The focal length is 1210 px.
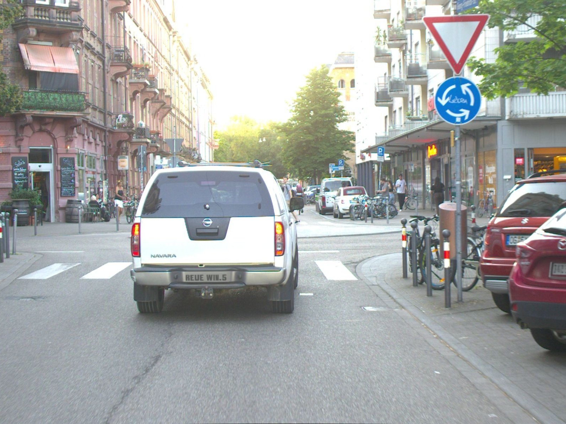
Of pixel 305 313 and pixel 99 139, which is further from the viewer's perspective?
pixel 99 139

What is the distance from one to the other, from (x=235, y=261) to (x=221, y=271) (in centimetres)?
19

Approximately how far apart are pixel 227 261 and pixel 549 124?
31.3 m

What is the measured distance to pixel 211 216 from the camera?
43.7ft

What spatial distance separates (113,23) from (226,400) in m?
54.0

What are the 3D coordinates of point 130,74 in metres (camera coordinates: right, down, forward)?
(-8.18, -7.31, 64.79)

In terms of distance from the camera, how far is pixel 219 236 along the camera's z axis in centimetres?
1324

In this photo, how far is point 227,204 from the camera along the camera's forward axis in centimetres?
1325

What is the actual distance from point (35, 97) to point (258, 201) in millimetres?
31836

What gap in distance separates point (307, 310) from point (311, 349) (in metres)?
3.39

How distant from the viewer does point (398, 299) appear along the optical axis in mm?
16200

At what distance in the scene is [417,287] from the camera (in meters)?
17.4

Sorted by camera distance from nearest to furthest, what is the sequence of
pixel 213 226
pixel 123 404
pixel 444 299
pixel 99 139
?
pixel 123 404, pixel 213 226, pixel 444 299, pixel 99 139

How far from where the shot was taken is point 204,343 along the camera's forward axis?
11.7 metres

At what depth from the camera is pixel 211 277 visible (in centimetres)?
1326

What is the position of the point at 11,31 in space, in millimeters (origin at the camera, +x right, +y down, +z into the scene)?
(-10803, -7126, 48159)

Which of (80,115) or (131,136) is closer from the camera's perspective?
(80,115)

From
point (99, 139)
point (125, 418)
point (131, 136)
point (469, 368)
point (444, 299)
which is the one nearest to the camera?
point (125, 418)

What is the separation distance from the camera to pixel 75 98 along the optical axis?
49.2m

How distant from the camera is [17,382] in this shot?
365 inches

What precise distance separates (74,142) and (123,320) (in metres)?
37.3

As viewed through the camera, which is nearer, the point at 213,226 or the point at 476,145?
the point at 213,226

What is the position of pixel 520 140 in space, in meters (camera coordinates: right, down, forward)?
(8.46, -2.53, 43.14)
